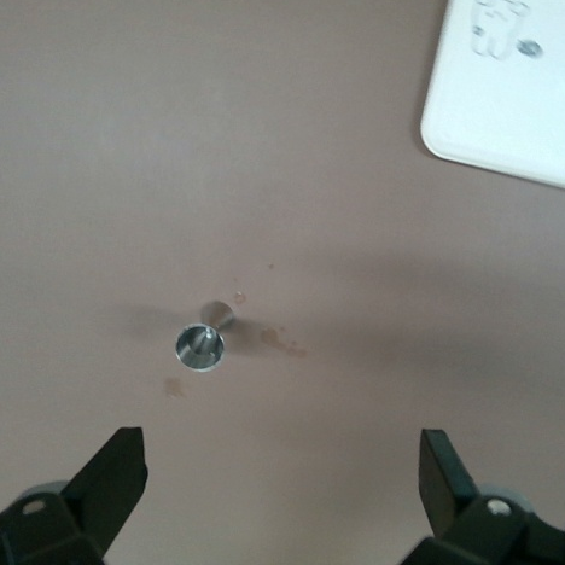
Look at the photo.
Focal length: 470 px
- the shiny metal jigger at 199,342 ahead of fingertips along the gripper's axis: 30 cm.
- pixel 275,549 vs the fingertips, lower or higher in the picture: Lower.
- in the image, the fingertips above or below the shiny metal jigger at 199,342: Below.
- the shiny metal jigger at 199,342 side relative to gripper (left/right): Left.
